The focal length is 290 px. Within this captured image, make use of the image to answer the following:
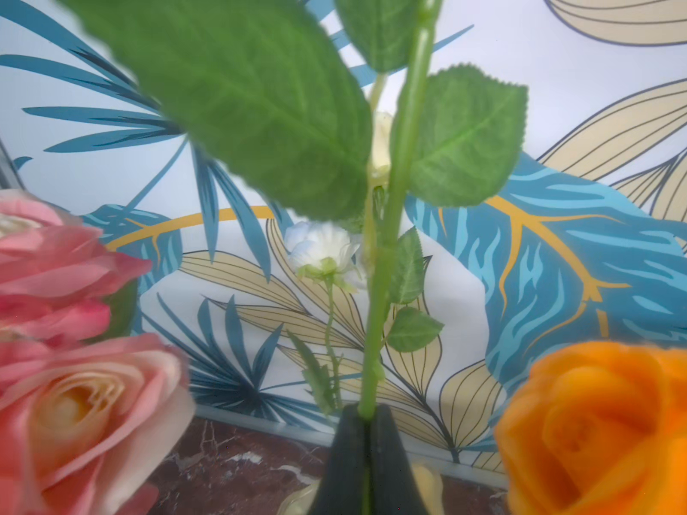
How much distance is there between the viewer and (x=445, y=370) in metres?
0.406

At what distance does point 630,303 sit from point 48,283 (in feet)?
1.552

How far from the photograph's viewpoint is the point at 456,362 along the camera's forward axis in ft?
1.298

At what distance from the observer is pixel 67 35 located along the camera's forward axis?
326mm

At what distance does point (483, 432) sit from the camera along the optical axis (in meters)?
0.440

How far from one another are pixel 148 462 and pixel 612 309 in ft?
1.399

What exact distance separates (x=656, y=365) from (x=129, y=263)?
223 millimetres

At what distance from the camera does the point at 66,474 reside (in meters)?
0.093

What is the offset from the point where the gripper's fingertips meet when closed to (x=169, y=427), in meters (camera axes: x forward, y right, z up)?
(0.021, -0.073, -0.011)

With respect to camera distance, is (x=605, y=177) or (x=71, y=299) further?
(x=605, y=177)

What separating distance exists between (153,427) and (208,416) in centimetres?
51.6

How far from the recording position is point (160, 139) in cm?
35.6

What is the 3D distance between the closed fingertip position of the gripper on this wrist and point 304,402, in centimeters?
45.7

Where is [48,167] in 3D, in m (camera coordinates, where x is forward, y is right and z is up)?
(0.415, -0.393, 0.113)

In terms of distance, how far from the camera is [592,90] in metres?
0.234

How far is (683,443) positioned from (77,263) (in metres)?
0.209

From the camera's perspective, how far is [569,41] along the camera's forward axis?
225 mm

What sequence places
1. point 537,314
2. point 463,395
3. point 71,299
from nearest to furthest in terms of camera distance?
point 71,299, point 537,314, point 463,395

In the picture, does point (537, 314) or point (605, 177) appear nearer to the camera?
point (605, 177)

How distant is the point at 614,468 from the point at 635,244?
0.316 m

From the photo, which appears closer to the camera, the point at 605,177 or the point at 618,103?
the point at 618,103

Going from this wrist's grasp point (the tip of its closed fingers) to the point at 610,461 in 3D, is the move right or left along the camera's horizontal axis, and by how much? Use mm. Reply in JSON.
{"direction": "right", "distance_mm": 63}

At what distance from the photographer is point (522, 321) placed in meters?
0.344

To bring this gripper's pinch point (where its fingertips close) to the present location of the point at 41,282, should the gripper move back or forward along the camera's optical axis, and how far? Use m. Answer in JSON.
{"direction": "forward", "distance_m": 0.024}

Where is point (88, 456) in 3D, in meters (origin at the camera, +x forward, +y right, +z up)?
(0.097, -0.079, -0.058)

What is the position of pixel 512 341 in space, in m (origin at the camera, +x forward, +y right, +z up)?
(0.360, 0.219, -0.101)

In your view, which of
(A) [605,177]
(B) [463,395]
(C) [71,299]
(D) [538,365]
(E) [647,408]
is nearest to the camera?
(E) [647,408]
